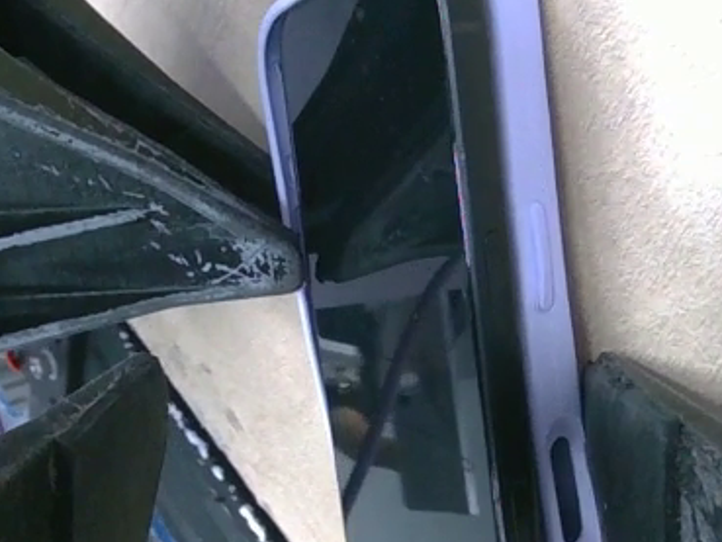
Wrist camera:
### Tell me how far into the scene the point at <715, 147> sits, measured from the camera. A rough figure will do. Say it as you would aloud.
Twelve centimetres

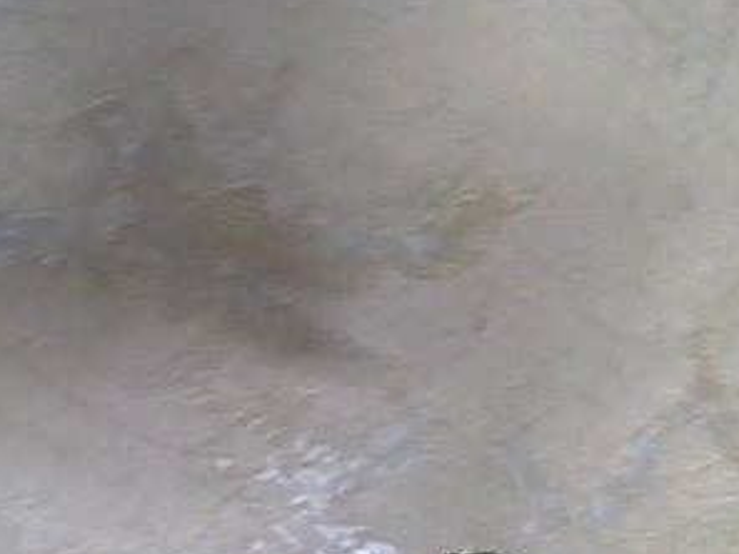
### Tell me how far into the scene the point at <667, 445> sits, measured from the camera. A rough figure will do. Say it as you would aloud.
Twenty centimetres

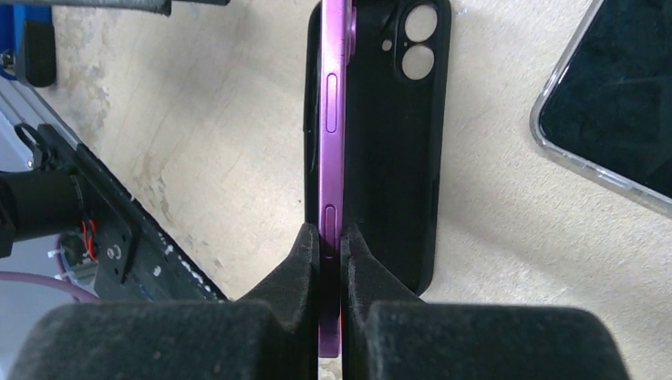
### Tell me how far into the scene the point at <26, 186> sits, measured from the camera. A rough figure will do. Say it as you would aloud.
Thirty-four centimetres

